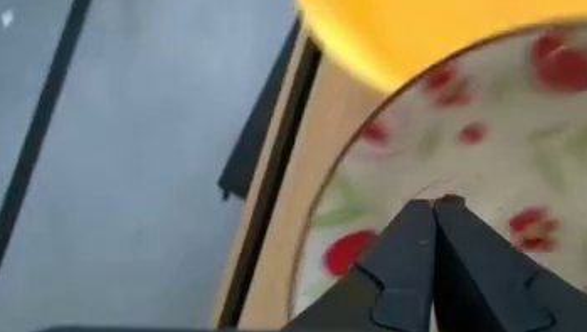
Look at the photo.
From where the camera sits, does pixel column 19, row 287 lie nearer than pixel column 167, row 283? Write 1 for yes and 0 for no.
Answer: 0
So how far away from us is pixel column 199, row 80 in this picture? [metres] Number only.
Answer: 1.39
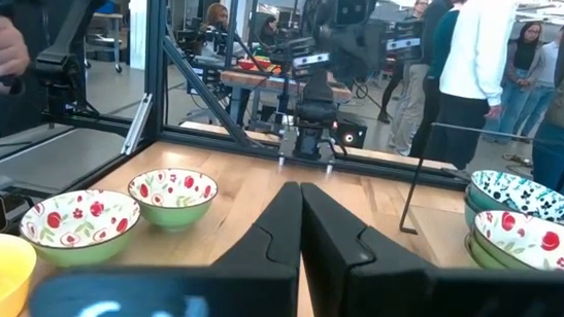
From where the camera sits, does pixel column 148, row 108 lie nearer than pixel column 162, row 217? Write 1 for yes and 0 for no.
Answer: 0
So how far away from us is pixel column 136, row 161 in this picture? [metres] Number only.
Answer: 0.65
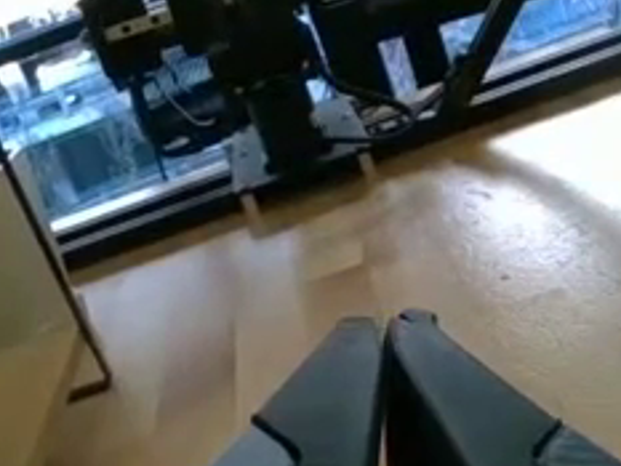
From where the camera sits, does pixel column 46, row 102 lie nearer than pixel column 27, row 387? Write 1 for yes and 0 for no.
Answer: 0
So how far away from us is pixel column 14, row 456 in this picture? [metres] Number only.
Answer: 0.40
